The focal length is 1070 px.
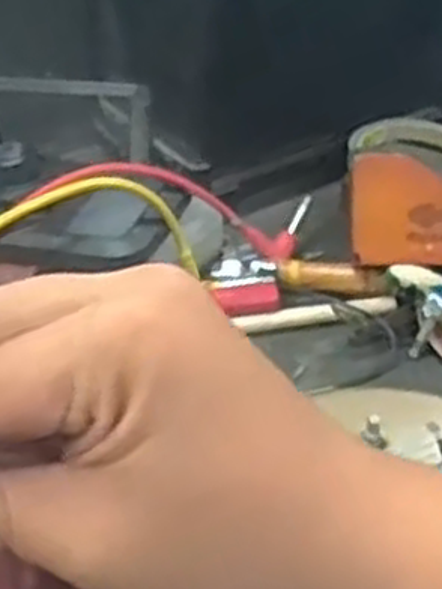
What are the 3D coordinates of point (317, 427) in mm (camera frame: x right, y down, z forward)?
(27, 37, 301)

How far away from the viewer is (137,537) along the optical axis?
0.890ft

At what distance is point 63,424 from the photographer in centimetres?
27.1

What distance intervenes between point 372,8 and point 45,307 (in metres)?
0.49

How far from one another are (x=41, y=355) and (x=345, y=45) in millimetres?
492

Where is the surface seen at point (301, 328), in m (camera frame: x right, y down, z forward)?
(0.045, 0.019, 0.601)

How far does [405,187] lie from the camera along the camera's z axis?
605 millimetres

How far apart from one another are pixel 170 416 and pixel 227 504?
2.7 centimetres

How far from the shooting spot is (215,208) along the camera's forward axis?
637 millimetres

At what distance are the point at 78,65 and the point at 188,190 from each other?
0.440ft

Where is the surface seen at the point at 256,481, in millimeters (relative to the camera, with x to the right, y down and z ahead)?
(9, 47, 279)

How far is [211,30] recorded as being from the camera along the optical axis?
61.3cm

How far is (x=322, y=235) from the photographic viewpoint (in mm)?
684

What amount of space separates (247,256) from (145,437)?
15.01 inches

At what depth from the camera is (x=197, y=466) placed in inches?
10.67

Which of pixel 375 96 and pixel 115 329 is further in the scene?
pixel 375 96

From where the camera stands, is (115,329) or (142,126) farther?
(142,126)

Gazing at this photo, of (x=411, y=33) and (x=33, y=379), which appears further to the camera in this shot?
(x=411, y=33)

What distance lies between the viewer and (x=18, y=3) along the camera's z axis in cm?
64.8

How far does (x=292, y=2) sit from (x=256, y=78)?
5.5 cm

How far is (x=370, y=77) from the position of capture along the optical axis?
2.393 ft
